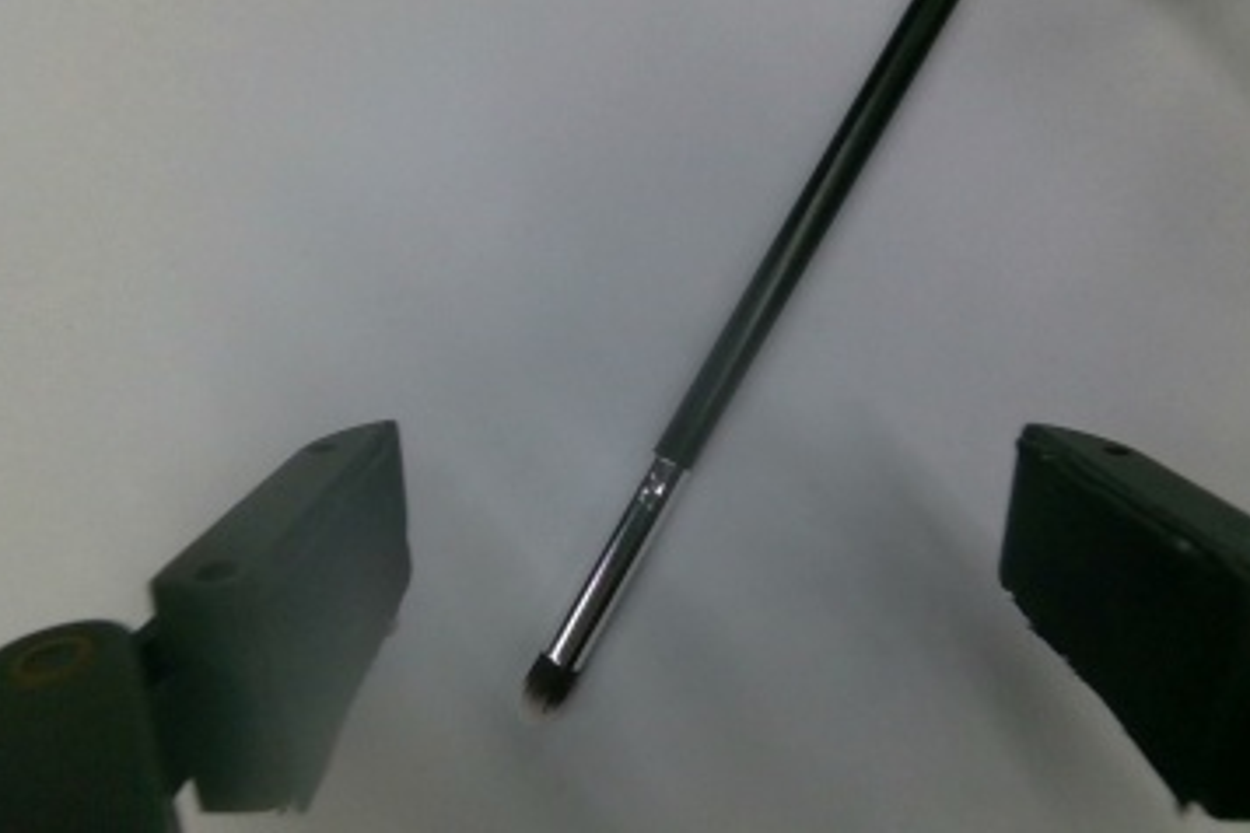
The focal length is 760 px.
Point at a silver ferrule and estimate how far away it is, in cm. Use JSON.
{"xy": [589, 614], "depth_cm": 13.7}
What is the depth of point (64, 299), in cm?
15.4
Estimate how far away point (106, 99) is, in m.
0.154
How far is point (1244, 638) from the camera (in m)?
0.061
